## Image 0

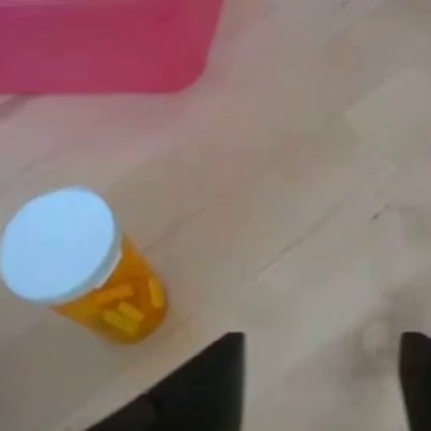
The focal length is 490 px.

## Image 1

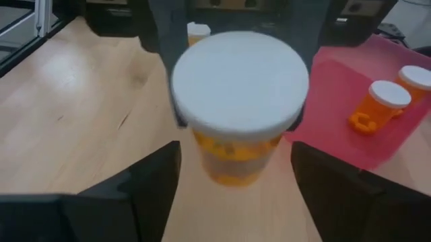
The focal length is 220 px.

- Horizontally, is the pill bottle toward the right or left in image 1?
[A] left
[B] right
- B
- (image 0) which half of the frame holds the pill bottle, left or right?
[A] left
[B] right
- A
